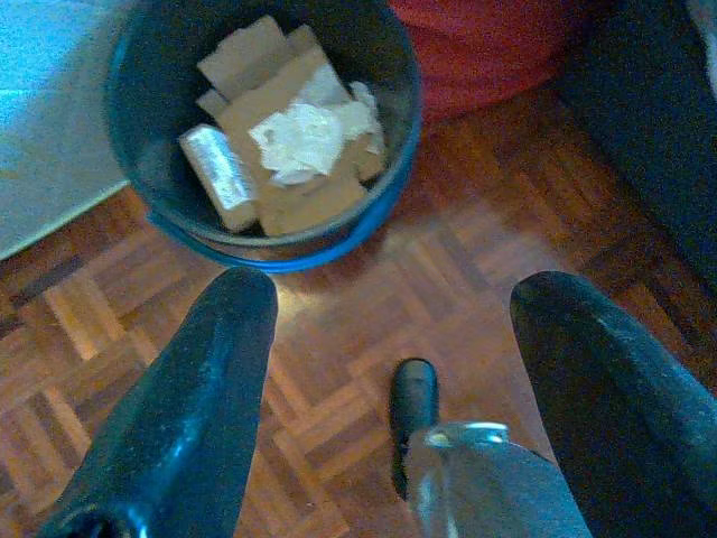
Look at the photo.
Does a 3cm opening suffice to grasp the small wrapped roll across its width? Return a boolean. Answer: false
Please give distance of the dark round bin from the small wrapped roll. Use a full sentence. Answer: A straight line from the dark round bin to the small wrapped roll would be 11.8cm long.
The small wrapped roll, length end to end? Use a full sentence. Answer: The overall length of the small wrapped roll works out to 12.9cm.
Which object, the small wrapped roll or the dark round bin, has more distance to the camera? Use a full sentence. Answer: Comparing the small wrapped roll with the dark round bin, the object at greater depth is the small wrapped roll.
